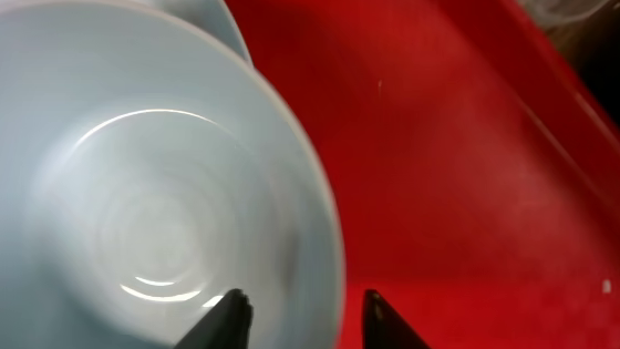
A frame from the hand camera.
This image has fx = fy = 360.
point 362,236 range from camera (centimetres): 15.0
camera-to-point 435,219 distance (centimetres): 15.4
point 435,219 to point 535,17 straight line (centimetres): 9.0
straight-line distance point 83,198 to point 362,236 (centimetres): 11.2
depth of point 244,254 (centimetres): 15.0
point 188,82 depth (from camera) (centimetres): 13.4
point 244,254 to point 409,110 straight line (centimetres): 9.1
